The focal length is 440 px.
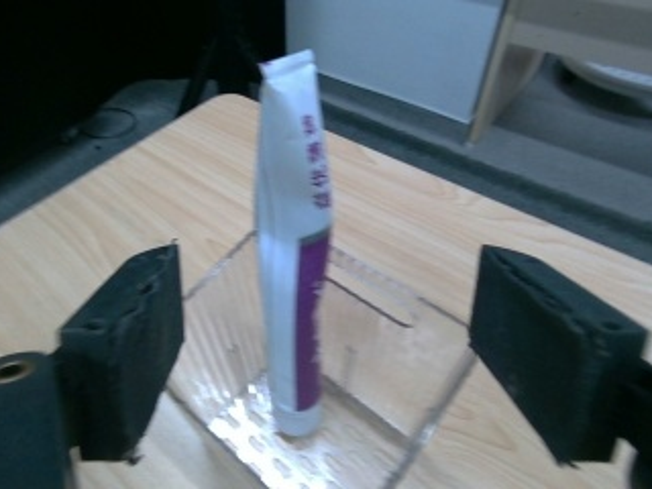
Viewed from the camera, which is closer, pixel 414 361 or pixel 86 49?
pixel 414 361

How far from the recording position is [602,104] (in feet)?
5.184

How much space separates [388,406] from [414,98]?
1367mm

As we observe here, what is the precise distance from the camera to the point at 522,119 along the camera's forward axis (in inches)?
59.85

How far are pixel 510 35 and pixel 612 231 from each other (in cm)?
57.4

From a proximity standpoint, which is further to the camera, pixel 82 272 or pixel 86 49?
pixel 86 49

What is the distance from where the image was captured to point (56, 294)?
1.042 feet

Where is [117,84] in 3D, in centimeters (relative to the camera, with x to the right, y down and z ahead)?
(-72.9, -55.9, 148.3)

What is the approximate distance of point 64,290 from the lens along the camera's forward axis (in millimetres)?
321

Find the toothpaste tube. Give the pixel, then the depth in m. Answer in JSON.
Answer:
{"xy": [292, 245], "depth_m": 0.189}

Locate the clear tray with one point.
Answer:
(369,406)

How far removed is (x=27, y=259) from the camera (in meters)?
0.340

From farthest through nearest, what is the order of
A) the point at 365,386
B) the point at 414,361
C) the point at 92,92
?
the point at 92,92
the point at 365,386
the point at 414,361

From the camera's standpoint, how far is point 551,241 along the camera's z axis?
36.2 cm

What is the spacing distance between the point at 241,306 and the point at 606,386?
0.583ft

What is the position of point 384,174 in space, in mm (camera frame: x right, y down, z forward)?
(53, -65, 416)

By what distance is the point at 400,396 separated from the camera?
9.02 inches

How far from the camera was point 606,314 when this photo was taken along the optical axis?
73 millimetres

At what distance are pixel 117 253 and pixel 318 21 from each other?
136.8cm
